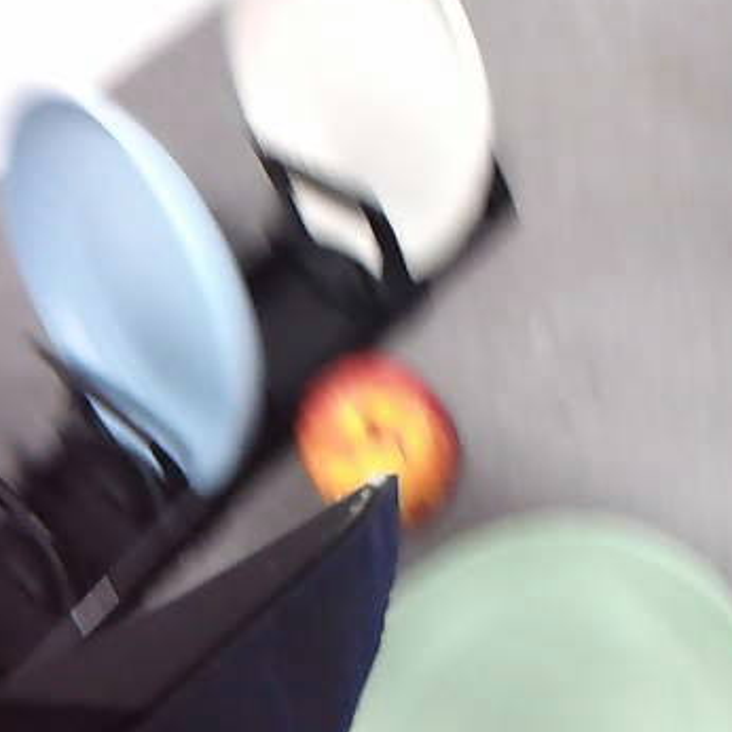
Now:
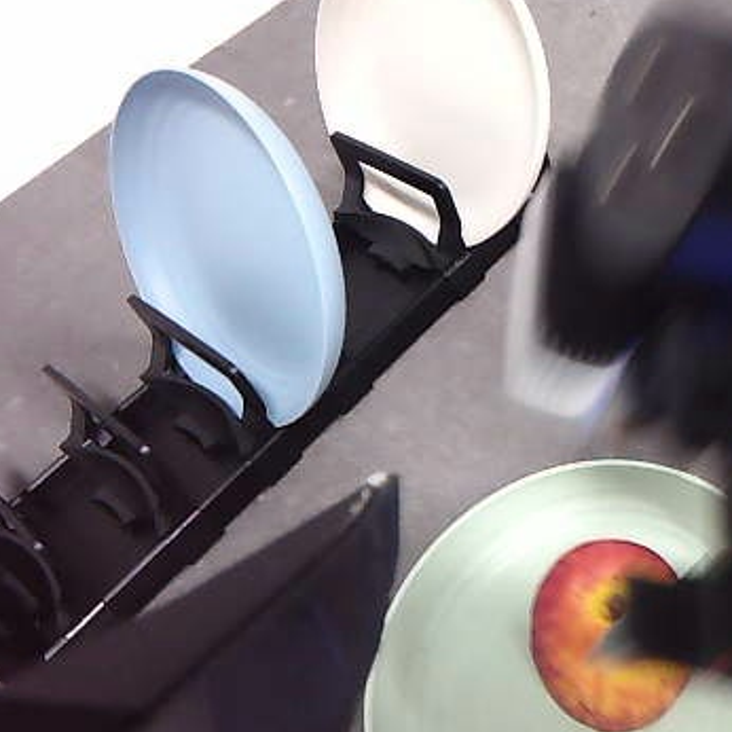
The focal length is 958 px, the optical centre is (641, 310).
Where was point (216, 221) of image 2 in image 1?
[119, 254]
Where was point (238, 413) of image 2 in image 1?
[158, 469]
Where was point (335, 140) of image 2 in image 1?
[258, 150]
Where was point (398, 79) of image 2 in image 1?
[325, 77]
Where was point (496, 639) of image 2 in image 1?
[449, 728]
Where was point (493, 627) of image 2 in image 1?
[447, 713]
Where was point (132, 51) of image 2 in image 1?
[53, 56]
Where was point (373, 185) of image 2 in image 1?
[305, 198]
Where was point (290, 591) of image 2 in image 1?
on the gripper
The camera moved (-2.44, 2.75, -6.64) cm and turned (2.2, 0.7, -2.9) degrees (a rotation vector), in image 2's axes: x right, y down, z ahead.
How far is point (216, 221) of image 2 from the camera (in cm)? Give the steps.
Match in image 1: (119, 254)
Lens distortion: small
Without the rotation = (119, 254) rotated by (-2.2, -0.7, 2.9) degrees = (107, 264)
Disparity in x = 107 - 216 = -109 px
Pixels from centre = 107 - 641 = -534 px
Depth = (focal length * move right - pixels from centre * move ahead) / disparity = (958 * (-2.44) - (-534) * (-6.64)) / (-109) = (-2337.52 - 3545.76) / (-109) = -5883.28 / (-109) = 54.0 cm
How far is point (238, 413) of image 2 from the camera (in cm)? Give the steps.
Match in image 1: (158, 469)
Lens distortion: small
Without the rotation = (158, 469) rotated by (-2.2, -0.7, 2.9) degrees = (131, 483)
Disparity in x = 131 - 238 = -107 px
Pixels from centre = 131 - 641 = -510 px
Depth = (focal length * move right - pixels from centre * move ahead) / disparity = (958 * (-2.44) - (-510) * (-6.64)) / (-107) = (-2337.52 - 3386.4) / (-107) = -5723.92 / (-107) = 53.5 cm
